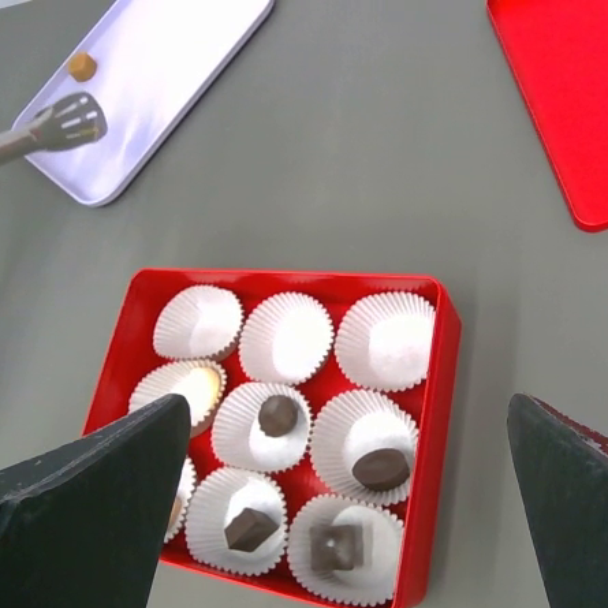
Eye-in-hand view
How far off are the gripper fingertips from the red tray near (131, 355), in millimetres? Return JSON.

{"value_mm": 320}

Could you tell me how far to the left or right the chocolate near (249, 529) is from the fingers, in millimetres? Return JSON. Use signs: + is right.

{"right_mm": -70}

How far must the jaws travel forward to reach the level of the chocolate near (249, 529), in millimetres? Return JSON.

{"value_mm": 47}

